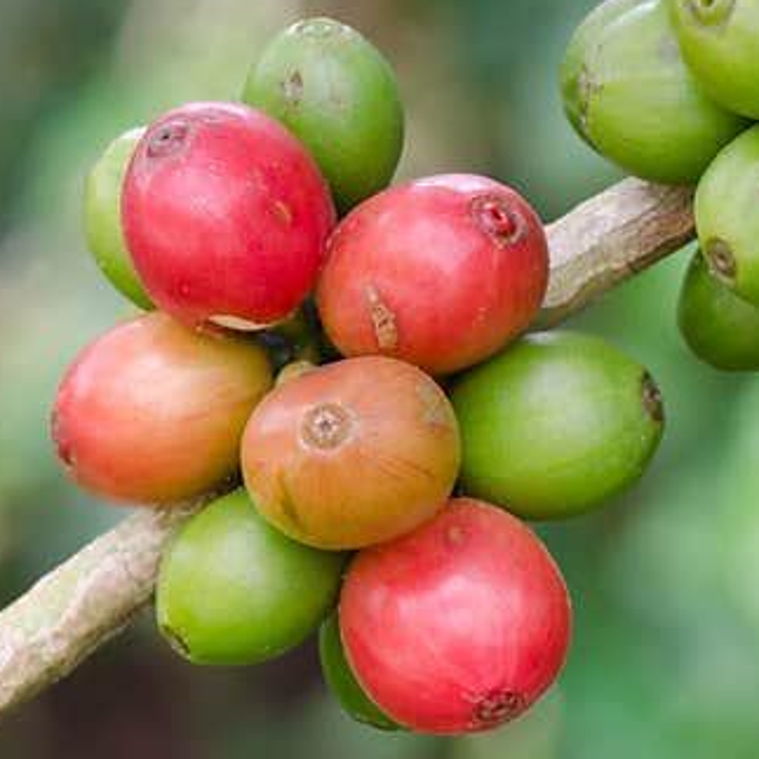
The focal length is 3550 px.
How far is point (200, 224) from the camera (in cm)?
22.4
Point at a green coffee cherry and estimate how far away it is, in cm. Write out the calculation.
Position in the image: (555, 426)
Endpoints: (461, 449), (659, 398)
Size in the image = sqrt((659 - 461)^2 + (449 - 398)^2) = 204 px
Actual size ≈ 1.3 cm
Distance from the camera = focal length * actual size / size in the image = 3550 * 1.3 / 204 = 22.6 cm
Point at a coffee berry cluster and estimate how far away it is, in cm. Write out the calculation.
Position in the image: (341, 393)
Endpoints: (207, 104), (496, 724)
Size in the image = sqrt((496 - 207)^2 + (724 - 104)^2) = 684 px
Actual size ≈ 4.4 cm
Distance from the camera = focal length * actual size / size in the image = 3550 * 4.4 / 684 = 22.8 cm
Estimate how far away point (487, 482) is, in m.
0.23
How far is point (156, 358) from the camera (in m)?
0.23
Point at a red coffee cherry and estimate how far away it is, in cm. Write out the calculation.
Position in the image: (435, 273)
Endpoints: (318, 306), (543, 240)
Size in the image = sqrt((543 - 318)^2 + (306 - 240)^2) = 234 px
Actual size ≈ 1.5 cm
Distance from the camera = focal length * actual size / size in the image = 3550 * 1.5 / 234 = 22.8 cm
